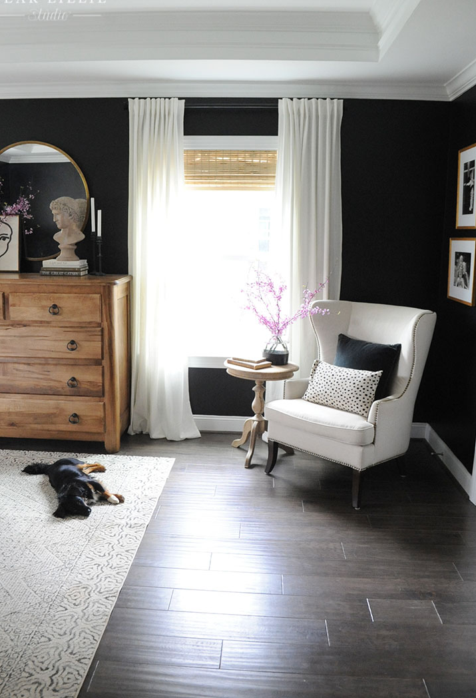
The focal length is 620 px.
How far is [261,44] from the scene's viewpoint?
3.55 metres

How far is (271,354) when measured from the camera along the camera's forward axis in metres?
4.09

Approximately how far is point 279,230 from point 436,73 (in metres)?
1.35

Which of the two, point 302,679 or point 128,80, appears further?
point 128,80

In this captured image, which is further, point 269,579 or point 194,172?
point 194,172

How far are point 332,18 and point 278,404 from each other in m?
2.22

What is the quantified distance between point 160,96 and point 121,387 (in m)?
2.00

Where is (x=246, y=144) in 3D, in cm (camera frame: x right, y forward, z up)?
(6, 428, 141)

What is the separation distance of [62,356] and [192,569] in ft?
6.07

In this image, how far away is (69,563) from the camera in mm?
2769

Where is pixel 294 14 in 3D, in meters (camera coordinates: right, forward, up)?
(0.32, 3.47, 1.87)

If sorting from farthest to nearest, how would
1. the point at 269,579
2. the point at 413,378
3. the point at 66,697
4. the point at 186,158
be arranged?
1. the point at 186,158
2. the point at 413,378
3. the point at 269,579
4. the point at 66,697

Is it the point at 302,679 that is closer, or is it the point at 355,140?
the point at 302,679

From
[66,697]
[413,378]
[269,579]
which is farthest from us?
[413,378]

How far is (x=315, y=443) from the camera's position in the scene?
355 centimetres

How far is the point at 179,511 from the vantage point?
3.31 meters

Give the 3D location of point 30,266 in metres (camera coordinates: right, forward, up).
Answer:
(-1.53, 4.55, 0.61)

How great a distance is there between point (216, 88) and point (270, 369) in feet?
6.33

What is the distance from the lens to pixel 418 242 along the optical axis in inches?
171

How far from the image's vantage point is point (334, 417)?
3.51m

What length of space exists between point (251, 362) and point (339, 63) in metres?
1.85

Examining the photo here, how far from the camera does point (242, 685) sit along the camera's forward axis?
80.4 inches

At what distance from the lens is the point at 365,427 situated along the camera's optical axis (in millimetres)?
3382
